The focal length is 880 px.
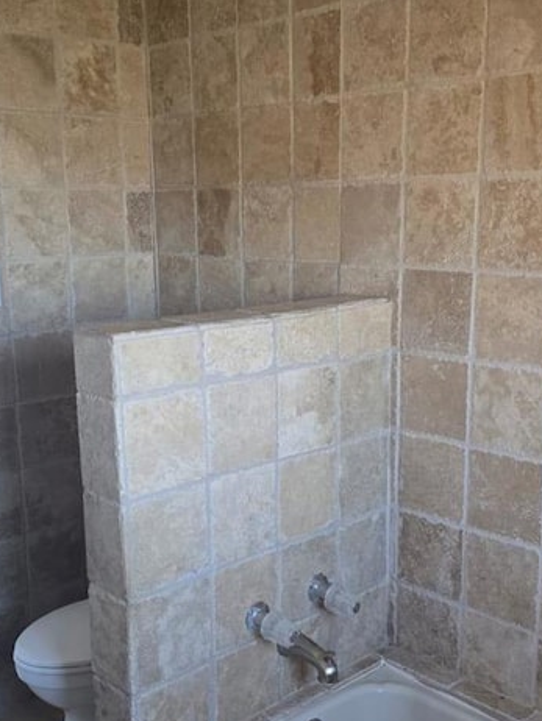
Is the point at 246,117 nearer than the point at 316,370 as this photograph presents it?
No

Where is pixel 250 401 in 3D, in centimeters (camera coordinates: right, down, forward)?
(-4, 8, 176)

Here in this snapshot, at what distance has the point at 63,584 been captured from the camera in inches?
101

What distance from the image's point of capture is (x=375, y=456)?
205 centimetres

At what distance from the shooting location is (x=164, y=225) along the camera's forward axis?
8.53ft

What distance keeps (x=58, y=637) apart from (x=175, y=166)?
51.8 inches

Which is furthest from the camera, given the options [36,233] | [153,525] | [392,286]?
[36,233]

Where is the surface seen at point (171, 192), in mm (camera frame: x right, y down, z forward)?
(-287, -480, 2560)

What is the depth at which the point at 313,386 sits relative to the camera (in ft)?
6.15

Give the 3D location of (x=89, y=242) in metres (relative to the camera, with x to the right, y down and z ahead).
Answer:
(-0.51, -0.33, 2.52)

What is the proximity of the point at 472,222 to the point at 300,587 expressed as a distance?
87 cm

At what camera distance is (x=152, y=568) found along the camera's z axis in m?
1.63

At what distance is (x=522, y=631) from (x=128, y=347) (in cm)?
106

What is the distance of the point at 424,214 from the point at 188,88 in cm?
87

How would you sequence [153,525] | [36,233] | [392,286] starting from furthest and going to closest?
[36,233]
[392,286]
[153,525]

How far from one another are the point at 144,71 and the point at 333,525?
56.3 inches

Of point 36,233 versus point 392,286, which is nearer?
point 392,286

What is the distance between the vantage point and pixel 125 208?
102 inches

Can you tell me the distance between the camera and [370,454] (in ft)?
6.69

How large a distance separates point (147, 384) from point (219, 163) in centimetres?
99

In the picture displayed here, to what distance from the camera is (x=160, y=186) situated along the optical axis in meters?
2.60

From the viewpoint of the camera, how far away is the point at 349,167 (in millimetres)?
2059

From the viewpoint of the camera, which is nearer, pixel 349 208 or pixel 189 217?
pixel 349 208
